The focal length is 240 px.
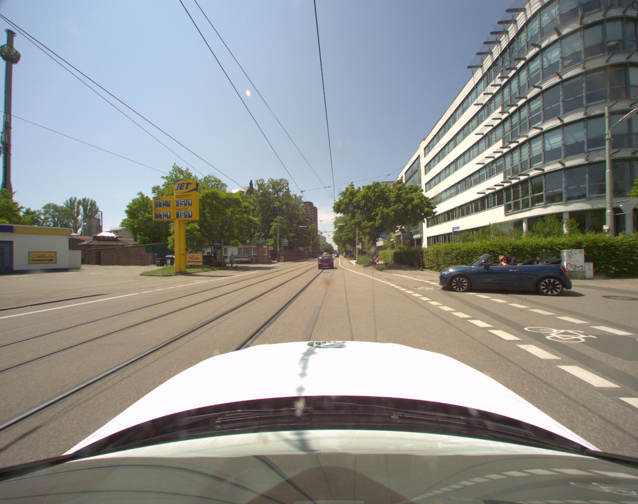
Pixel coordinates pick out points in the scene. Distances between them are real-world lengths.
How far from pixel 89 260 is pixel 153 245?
17.5 m

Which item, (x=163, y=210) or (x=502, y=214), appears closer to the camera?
(x=163, y=210)

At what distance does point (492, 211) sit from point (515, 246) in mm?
13973

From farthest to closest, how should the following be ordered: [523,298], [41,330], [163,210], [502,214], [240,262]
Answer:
[240,262] > [502,214] > [163,210] > [523,298] > [41,330]

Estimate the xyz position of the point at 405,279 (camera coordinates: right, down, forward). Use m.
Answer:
(4.75, 1.62, 13.77)

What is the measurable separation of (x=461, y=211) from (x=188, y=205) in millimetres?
30589

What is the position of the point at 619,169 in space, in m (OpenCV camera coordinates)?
(19.76, -5.35, 15.93)

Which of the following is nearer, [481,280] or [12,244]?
[481,280]

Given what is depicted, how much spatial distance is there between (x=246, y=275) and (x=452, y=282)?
15423 mm

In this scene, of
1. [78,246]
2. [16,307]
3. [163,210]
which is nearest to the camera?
[16,307]

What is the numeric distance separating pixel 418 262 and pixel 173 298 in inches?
763

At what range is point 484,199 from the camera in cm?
2752

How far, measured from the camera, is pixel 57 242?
24.8m

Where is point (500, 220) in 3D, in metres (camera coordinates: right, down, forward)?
(16.83, -2.82, 22.68)

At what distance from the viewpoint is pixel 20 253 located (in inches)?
891

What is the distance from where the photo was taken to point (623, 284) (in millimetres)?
9459

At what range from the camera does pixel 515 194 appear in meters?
23.6

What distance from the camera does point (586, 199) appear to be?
1616 centimetres

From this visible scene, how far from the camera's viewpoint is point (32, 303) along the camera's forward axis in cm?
889

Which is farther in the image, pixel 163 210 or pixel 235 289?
pixel 163 210

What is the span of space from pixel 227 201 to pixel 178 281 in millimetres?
15392

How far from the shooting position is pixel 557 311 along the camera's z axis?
18.8 ft

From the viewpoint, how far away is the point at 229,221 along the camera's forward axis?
1274 inches
